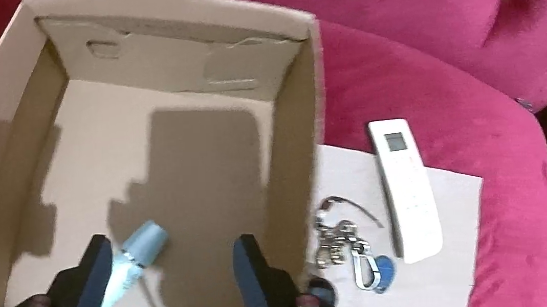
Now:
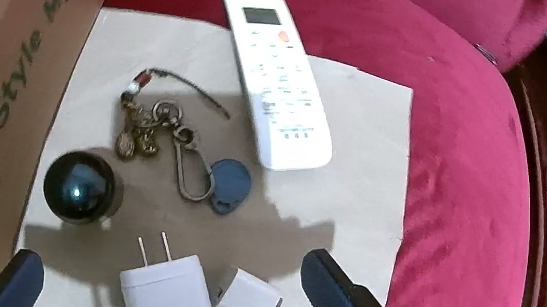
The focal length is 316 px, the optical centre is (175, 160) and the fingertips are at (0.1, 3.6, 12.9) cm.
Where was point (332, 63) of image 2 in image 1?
[436, 170]
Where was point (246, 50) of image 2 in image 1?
[391, 176]
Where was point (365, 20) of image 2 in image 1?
[450, 116]
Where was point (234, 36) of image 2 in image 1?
[380, 161]
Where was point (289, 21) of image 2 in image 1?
[412, 143]
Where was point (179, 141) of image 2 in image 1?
[356, 251]
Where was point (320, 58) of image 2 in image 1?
[429, 168]
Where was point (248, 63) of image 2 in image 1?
[393, 186]
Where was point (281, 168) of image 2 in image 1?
[416, 260]
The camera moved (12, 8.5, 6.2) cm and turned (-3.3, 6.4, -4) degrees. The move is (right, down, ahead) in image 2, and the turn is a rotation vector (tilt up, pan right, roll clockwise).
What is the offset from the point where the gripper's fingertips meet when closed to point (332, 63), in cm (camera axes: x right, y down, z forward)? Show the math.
Same point in image 1: (436, 170)
Lens distortion: too large to triangulate
Estimated depth ≈ 20.4 cm
Right of the camera ≈ 11.6 cm
Down from the camera ≈ -7.2 cm
Offset = (right, down, depth) − fingertips = (11.6, -7.2, 20.4) − (0.1, 3.6, 12.9) = (11.5, -10.8, 7.5) cm
Between the fingers? no
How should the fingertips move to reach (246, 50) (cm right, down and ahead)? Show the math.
Same point in image 1: (391, 176)
Lens distortion: too large to triangulate
Estimated depth ≈ 18.9 cm
Right of the camera ≈ 4.6 cm
Down from the camera ≈ -7.0 cm
Offset = (right, down, depth) − fingertips = (4.6, -7.0, 18.9) − (0.1, 3.6, 12.9) = (4.5, -10.6, 6.0) cm
Between the fingers? no
